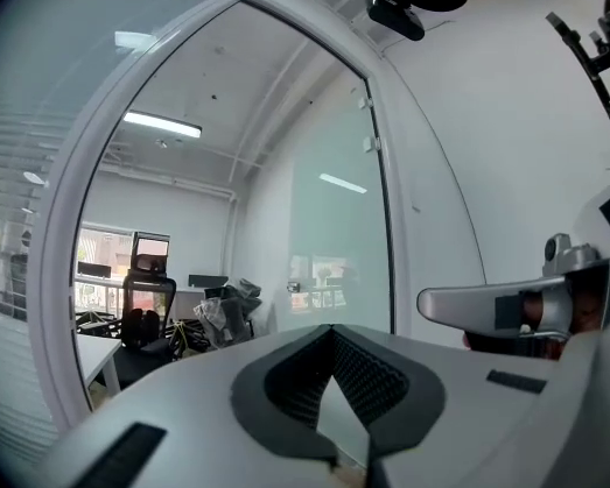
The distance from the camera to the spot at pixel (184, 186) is 327.7cm.
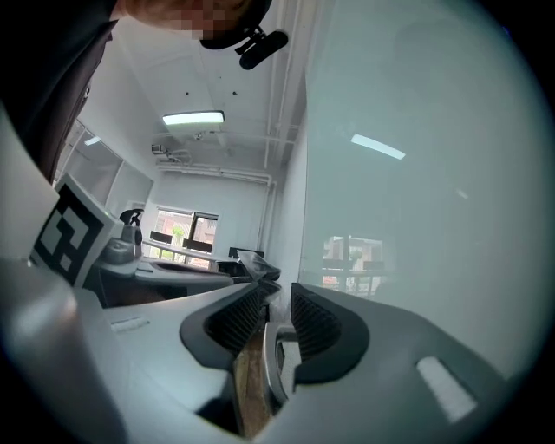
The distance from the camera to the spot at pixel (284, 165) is 346.5cm.
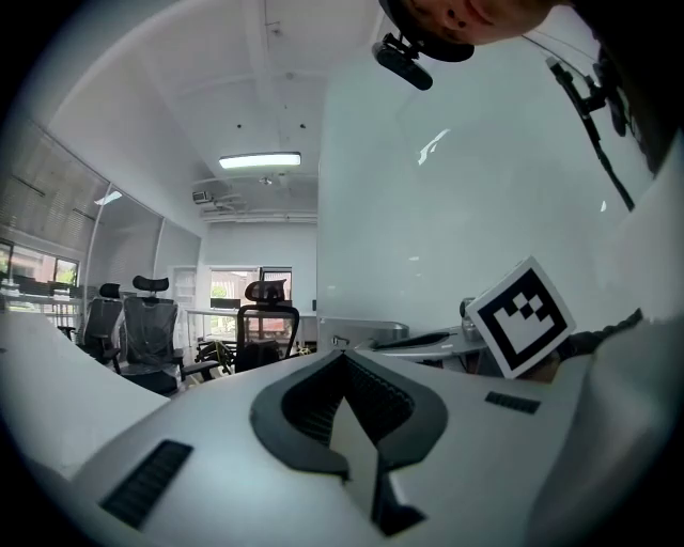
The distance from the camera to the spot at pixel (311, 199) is 352.9cm.
